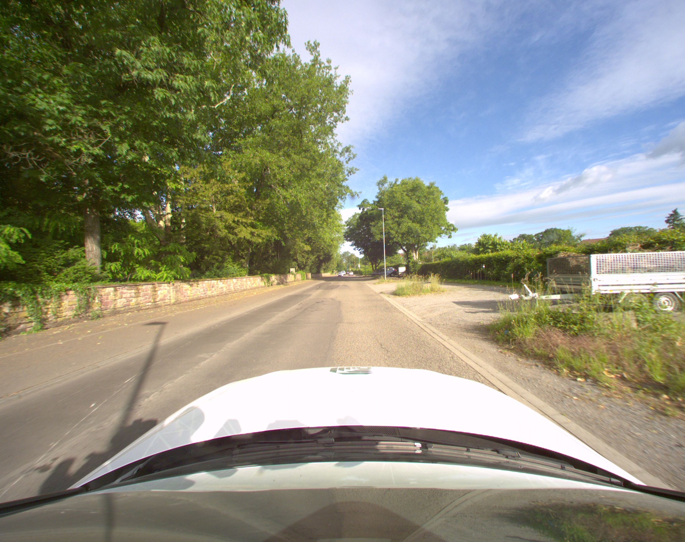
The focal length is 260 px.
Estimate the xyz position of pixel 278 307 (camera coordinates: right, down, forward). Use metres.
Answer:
(-3.03, 1.62, 11.22)

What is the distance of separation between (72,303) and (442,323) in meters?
11.6

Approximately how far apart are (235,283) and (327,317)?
1435 cm

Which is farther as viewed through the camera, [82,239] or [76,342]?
[82,239]

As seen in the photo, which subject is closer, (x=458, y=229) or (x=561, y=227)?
(x=561, y=227)

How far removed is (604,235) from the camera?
10.2 m

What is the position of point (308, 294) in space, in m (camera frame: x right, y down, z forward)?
(-2.66, 1.65, 17.45)

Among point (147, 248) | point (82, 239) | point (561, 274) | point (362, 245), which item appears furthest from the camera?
point (362, 245)

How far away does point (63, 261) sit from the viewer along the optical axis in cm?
898

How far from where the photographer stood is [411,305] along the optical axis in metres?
10.4

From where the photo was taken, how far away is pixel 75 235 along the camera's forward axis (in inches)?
412

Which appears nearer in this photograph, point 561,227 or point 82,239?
point 82,239

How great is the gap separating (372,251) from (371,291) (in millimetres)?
35417

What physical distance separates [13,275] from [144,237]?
446cm

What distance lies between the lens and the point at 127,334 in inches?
255

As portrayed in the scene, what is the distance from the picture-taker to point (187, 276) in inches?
635

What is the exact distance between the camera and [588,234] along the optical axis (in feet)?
50.5

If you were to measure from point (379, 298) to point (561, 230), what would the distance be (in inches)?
508

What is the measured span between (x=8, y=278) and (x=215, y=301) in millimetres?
6986

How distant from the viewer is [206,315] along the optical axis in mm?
9153

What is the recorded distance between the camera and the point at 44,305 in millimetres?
7449

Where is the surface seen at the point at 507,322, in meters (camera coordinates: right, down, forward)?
(3.45, 1.13, 5.52)

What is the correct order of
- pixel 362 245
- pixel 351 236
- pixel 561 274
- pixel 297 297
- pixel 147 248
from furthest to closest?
pixel 362 245, pixel 351 236, pixel 297 297, pixel 147 248, pixel 561 274
